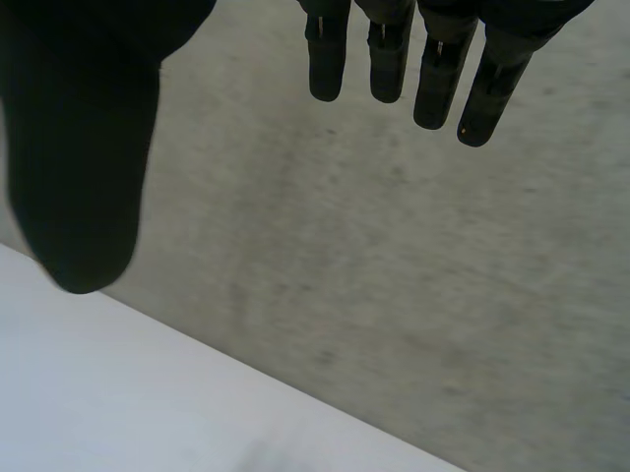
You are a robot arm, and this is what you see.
The camera sees the point at (454,374) at a depth of sixty-two centimetres.
The distance between the lens and the point at (126,283) is seventy-two centimetres.
The straight-line distance between the point at (454,374) and the point at (38,340) is sixty centimetres.
From the lens, the point at (162,327) is about sixty-eight centimetres away.
